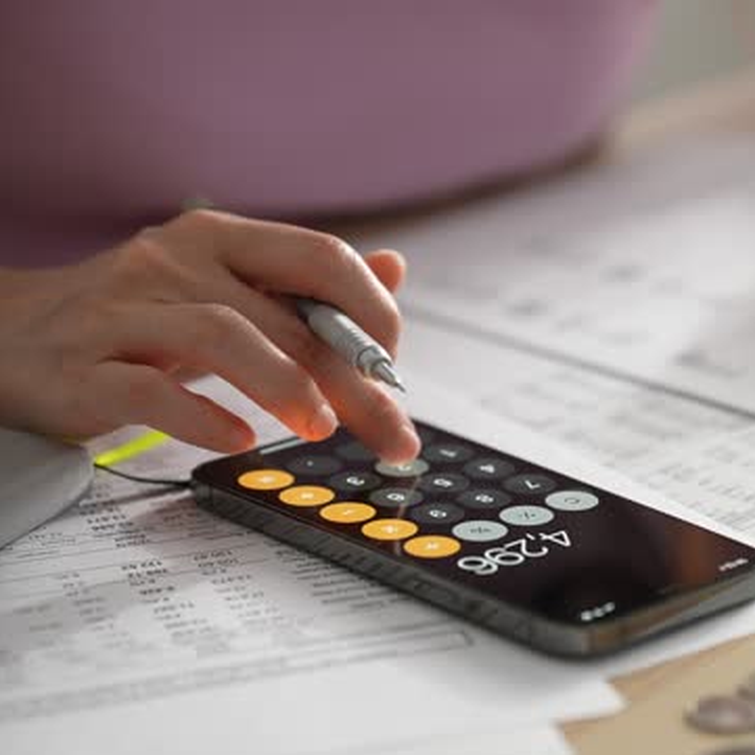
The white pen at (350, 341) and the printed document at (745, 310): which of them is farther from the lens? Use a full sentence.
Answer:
Looking at the white pen at (350, 341) and the printed document at (745, 310), the one further back is the printed document.
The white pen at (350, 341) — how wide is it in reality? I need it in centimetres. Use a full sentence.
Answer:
The white pen at (350, 341) is approximately 0.9 centimetres in width.
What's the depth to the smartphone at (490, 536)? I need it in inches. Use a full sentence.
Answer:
The smartphone at (490, 536) is at a depth of 28.6 inches.
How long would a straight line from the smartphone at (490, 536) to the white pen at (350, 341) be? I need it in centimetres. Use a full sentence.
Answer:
The white pen at (350, 341) lies at a distance from the smartphone at (490, 536) of about 7.6 centimetres.
